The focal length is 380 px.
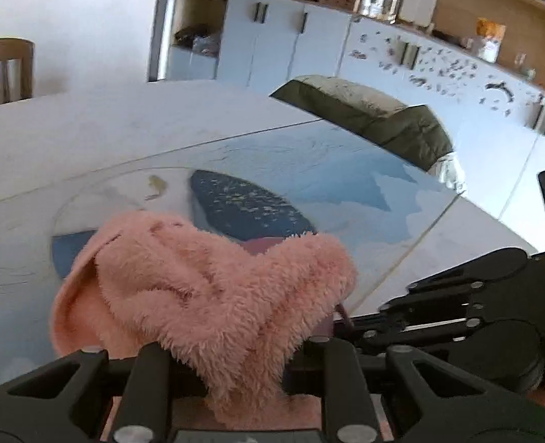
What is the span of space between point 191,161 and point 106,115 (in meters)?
0.188

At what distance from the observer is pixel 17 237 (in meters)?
0.275

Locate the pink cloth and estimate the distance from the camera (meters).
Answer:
[230, 286], 0.112 meters

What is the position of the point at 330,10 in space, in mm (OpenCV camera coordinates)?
(371, -1293, 2074)

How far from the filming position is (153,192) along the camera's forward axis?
14.81 inches

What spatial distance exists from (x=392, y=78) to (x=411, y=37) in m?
0.274

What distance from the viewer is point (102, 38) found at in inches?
47.70

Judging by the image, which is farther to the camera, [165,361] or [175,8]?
[175,8]

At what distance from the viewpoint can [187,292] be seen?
11.5cm

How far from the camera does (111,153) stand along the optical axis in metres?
0.431

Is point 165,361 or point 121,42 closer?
point 165,361

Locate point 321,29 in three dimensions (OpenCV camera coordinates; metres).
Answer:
(0.319, -1.192, 2.150)

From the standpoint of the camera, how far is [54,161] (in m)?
0.388

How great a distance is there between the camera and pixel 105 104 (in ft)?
1.860

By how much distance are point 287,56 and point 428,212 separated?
7.036 feet

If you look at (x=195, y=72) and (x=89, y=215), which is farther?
(x=195, y=72)

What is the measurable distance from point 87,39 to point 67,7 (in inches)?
6.24

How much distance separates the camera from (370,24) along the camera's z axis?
197.6 cm
